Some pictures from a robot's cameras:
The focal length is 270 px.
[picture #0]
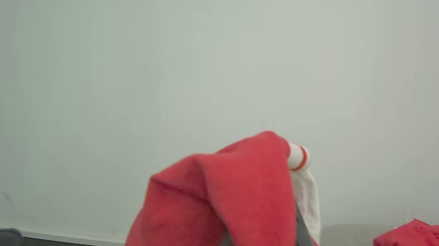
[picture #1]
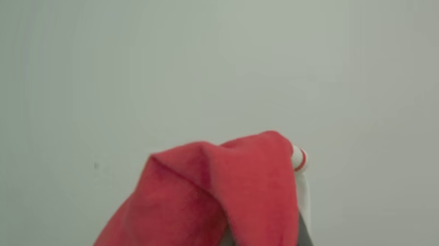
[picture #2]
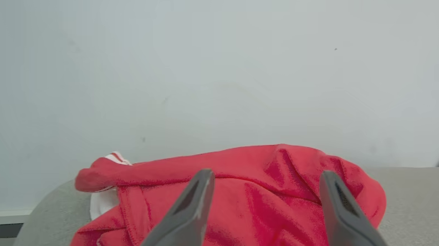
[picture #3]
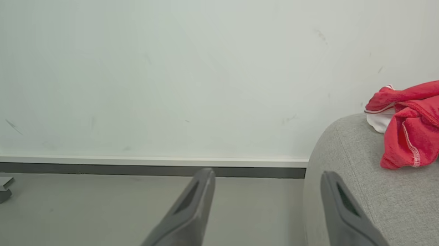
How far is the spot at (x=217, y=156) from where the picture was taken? approximately 33.2 inches
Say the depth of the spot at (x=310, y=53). approximately 26.0 inches
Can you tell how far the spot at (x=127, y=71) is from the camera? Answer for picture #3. approximately 30.6 inches
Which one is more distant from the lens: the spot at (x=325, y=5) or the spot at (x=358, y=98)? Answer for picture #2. the spot at (x=358, y=98)
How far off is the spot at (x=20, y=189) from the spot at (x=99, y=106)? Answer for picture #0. approximately 16.0 inches
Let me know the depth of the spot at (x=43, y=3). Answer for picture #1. approximately 18.1 inches
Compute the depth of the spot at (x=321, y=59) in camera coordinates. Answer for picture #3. approximately 26.0 inches
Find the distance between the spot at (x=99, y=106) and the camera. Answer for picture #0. approximately 31.6 inches
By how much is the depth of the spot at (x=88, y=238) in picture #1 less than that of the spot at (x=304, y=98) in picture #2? 7.3 inches
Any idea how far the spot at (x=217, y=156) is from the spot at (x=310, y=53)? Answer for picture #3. approximately 15.7 inches
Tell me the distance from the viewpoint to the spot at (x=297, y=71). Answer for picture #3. approximately 27.0 inches
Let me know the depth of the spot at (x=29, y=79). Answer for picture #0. approximately 33.0 inches
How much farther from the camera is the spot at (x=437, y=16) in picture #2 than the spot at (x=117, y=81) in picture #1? 5.9 inches
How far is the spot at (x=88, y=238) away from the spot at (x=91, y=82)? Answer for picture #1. approximately 10.1 inches
